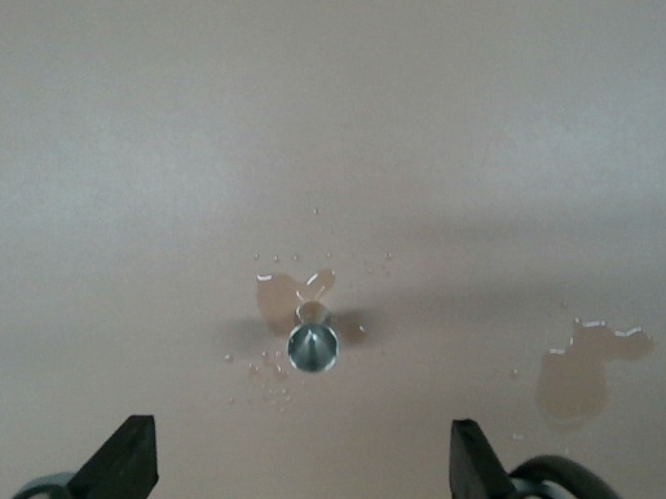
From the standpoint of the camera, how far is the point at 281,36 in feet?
1.785

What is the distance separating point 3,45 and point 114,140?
0.492ft

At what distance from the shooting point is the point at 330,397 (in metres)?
0.585

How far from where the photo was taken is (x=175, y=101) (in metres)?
0.546

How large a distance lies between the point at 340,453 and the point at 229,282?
9.53 inches

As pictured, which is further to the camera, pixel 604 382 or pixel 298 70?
pixel 604 382

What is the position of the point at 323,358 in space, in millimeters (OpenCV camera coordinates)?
(-8, 103, 471)

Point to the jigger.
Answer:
[314, 345]

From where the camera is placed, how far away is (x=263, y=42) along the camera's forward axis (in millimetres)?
544

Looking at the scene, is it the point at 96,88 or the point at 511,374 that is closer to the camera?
the point at 96,88

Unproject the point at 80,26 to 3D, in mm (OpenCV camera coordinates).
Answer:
(-269, -238, 535)

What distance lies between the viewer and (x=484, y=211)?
0.573 meters

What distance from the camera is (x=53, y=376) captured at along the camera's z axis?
0.569 metres

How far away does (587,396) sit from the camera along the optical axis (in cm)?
60.0

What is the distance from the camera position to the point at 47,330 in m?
0.564

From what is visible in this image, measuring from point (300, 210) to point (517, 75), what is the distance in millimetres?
286

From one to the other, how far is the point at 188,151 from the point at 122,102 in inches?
3.44
